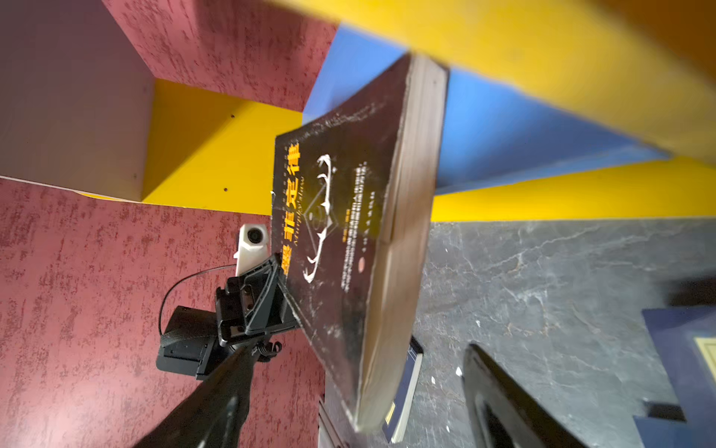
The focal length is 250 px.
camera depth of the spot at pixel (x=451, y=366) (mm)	277
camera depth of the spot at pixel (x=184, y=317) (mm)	325
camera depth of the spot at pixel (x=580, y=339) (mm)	173
